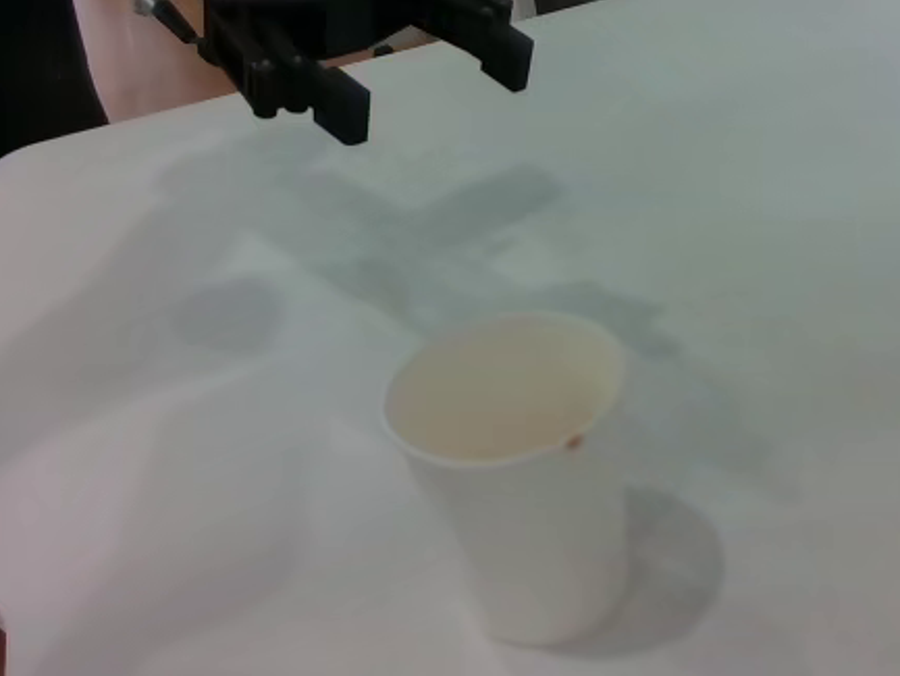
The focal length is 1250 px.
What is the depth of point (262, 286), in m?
0.609
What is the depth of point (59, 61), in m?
1.343
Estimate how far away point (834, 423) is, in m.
0.471
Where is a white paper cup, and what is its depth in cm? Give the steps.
Location: (501, 410)
Edges: (504, 317), (507, 641)
Size in the image = sqrt((507 - 504)^2 + (641 - 317)^2) = 324 px
True size: about 10.1 cm
Depth = focal length * true size / size in the image = 1250 * 10.1 / 324 = 39.0 cm
